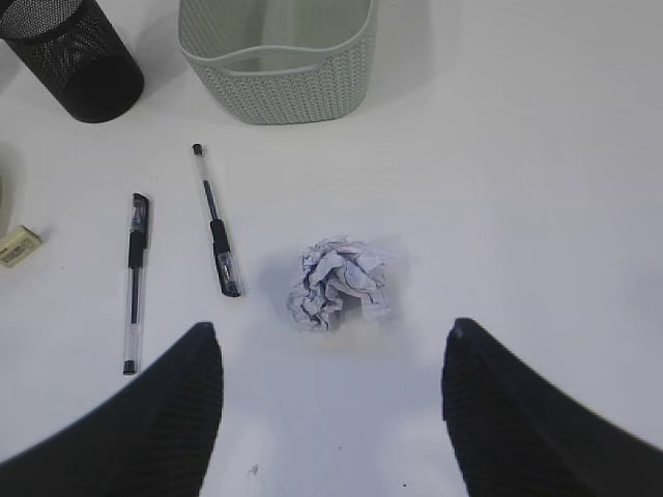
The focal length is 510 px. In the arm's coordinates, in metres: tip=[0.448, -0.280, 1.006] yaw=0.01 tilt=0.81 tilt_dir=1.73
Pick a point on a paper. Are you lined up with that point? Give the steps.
Paper: pixel (340, 283)
Spot straight below the gripper: (376, 394)
Gap right in the picture ≈ -0.019 m
Gap up in the picture ≈ 0.067 m
Picture right, in the arm's axes = (cos(yaw), sin(yaw)) = (cos(0.01), sin(0.01)) = (1.000, 0.010)
Picture up, in the arm's axes = (-sin(yaw), cos(yaw)) = (-0.010, 1.000)
Move = gap right × picture right + gap up × picture up = -0.019 × (1.000, 0.010) + 0.067 × (-0.010, 1.000) = (-0.020, 0.067) m
Target = tip + move = (0.448, -0.280) + (-0.020, 0.067) = (0.428, -0.213) m
Distance to move = √((-0.020)² + 0.067²) = 0.070 m
Lined up (within 0.02 m)? 0.070 ≥ 0.02, so no
